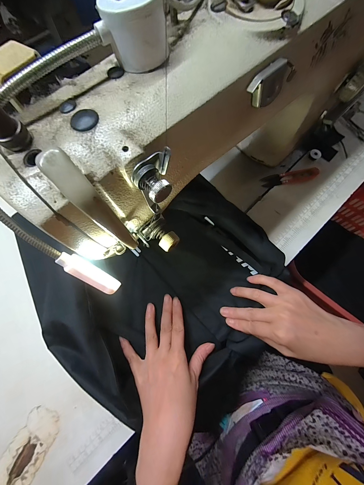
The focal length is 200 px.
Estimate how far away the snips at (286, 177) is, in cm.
36.9
